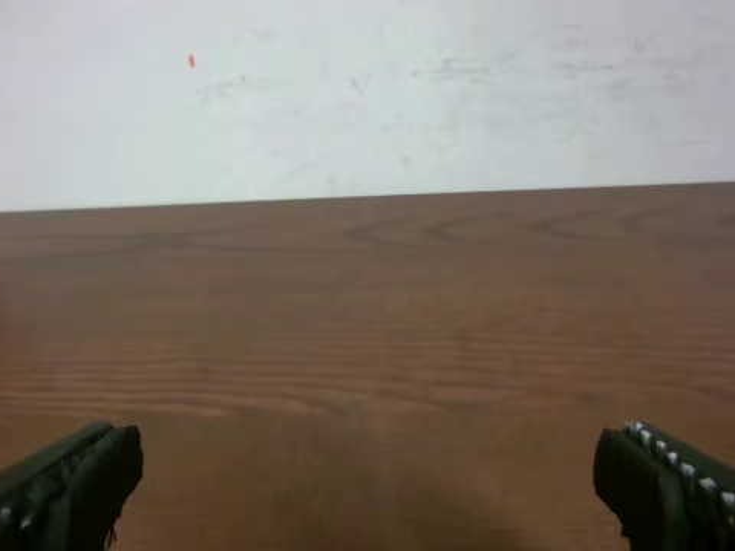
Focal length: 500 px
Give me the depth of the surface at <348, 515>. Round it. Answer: 26 cm.
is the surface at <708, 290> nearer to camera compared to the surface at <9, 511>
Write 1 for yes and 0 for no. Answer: 0
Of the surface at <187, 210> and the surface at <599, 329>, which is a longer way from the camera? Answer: The surface at <187, 210>.
